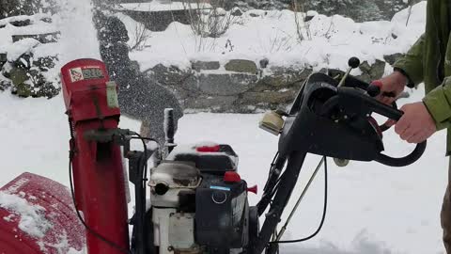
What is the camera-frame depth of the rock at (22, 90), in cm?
618.0
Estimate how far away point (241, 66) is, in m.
5.816
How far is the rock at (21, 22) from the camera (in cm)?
726.2
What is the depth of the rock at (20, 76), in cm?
616.0
